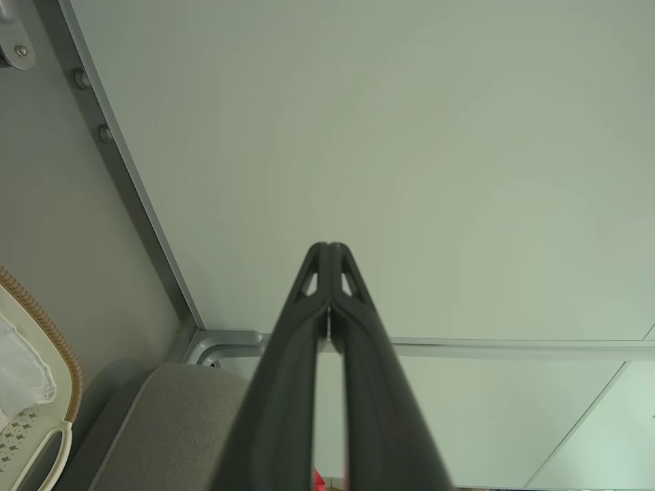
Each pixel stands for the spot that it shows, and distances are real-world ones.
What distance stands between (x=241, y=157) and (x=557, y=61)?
512 mm

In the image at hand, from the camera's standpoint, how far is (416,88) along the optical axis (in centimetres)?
50.4

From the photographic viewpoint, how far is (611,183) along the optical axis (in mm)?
560

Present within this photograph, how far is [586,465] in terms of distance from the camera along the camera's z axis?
3.776 feet

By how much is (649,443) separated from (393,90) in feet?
4.505

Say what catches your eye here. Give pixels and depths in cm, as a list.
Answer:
- pale wall panel (428, 171): 58.5 cm

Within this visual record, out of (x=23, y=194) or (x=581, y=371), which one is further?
(x=581, y=371)

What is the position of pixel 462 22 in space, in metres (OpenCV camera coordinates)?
(0.188, -0.309, 0.445)

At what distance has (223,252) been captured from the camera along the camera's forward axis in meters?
0.739

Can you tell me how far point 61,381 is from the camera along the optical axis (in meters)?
0.412

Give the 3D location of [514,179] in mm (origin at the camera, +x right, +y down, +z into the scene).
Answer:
(324, -115, 576)

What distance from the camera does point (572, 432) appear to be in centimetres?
105.4

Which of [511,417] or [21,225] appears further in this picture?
[511,417]

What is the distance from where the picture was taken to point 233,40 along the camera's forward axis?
18.96 inches

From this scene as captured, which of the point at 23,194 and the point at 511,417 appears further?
the point at 511,417

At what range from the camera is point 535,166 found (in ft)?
1.825

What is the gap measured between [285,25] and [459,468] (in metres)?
1.564

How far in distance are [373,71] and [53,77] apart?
0.538 metres
